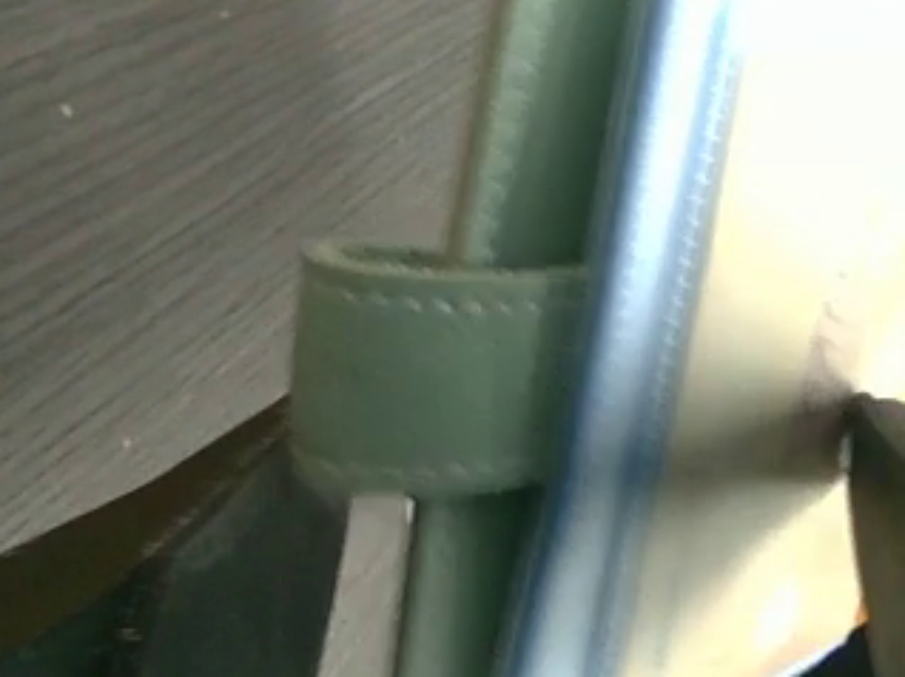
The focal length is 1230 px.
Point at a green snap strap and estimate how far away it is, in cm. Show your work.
Position in the image: (434, 342)
Opposite edges: (294, 364), (566, 391)
Size in the image = √((566 − 294)² + (391 − 364)²) = 273 px
Actual size ≈ 2.3 cm
Depth = focal length × actual size ÷ size in the image = 1230 × 2.3 ÷ 273 = 10.4 cm
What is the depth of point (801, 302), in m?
0.126
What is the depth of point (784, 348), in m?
0.127
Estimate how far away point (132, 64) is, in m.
0.198
